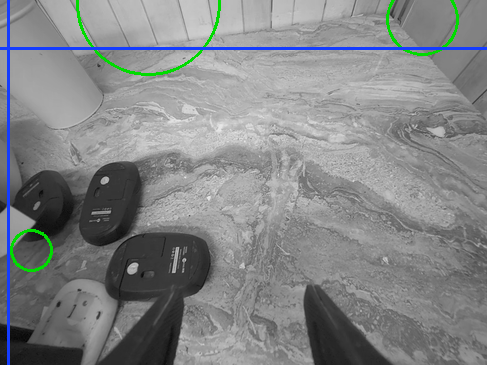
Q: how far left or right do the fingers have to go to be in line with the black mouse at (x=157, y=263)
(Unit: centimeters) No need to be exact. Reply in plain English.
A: Something like 8 cm to the left.
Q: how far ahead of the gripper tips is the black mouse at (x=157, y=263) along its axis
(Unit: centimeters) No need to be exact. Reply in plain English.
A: Approx. 8 cm.
